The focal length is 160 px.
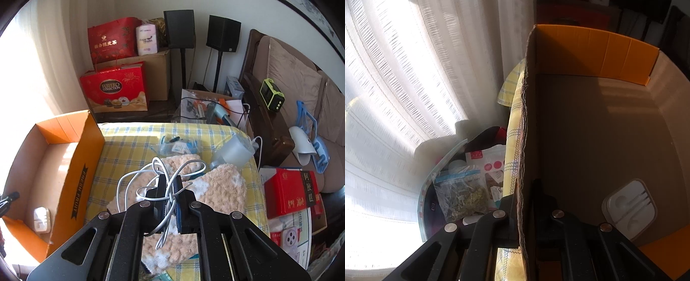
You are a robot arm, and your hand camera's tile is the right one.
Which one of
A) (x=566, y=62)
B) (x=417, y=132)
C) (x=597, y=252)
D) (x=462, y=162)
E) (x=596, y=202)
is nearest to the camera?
(x=597, y=252)

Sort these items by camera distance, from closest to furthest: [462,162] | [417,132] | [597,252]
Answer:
1. [597,252]
2. [417,132]
3. [462,162]

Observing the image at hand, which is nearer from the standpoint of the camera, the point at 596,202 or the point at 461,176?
the point at 596,202

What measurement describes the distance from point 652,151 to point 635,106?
8.4 cm

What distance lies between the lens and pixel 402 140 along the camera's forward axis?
27.8 centimetres

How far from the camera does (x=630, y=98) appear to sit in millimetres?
211

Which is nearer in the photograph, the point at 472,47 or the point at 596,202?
the point at 596,202

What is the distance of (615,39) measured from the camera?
16.9 cm

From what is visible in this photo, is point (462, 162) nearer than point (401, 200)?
No

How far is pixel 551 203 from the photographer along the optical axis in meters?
0.085

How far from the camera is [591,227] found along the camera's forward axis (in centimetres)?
6.5

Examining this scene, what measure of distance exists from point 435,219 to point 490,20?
0.545m

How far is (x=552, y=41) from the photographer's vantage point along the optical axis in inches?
7.91

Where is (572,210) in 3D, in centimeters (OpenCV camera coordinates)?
(6.6, 8.4, 16.6)

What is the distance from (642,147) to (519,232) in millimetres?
214

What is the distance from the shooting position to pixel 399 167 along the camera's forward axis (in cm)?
28.5

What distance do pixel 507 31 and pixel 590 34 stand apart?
0.183 meters

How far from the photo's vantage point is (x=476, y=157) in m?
0.471

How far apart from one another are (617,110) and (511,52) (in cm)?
26.7

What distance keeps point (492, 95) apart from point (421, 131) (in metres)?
0.214

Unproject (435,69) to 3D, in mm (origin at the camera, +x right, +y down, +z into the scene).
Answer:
(-171, -147, 266)

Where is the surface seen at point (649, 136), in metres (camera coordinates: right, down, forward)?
(0.201, -0.011, 0.177)

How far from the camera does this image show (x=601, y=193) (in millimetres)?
167
